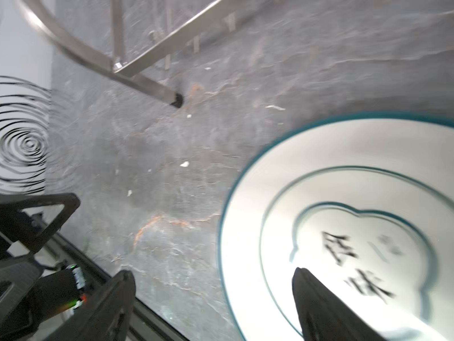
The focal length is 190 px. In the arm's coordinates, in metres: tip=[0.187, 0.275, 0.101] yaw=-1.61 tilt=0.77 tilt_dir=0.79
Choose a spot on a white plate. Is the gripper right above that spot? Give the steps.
White plate: at (361, 201)
Where the gripper would land: (271, 230)
Gap right in the image ≈ 0.065 m
Gap up in the image ≈ 0.029 m
Image right, in the arm's axes = (cos(yaw), sin(yaw)) = (cos(-1.61), sin(-1.61)) = (-0.039, -0.999)
Image up, in the arm's axes = (-sin(yaw), cos(yaw)) = (0.999, -0.039)
Move = gap right × image right + gap up × image up = 0.065 × (-0.039, -0.999) + 0.029 × (0.999, -0.039) = (0.026, -0.066) m
Goal = tip + move = (0.187, 0.275) + (0.026, -0.066) = (0.213, 0.209) m
Distance to move = √(0.026² + (-0.066)²) = 0.071 m
Lined up (within 0.02 m)? 0.071 ≥ 0.02, so no
